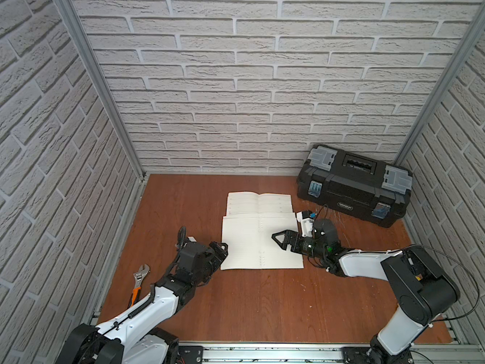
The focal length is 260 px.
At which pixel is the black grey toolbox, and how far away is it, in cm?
(371, 191), 95.7 cm
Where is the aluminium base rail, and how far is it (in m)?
(330, 357), 0.771 m
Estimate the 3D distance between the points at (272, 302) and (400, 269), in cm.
46.9
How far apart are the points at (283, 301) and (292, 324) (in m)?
0.07
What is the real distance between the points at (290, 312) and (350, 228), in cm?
42.0
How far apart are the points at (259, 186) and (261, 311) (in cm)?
54.0
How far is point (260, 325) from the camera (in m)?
0.82
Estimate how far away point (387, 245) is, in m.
1.00
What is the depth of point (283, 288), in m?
0.90
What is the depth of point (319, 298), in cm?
87.7
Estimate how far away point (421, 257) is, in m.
0.52
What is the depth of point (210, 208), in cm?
109.9
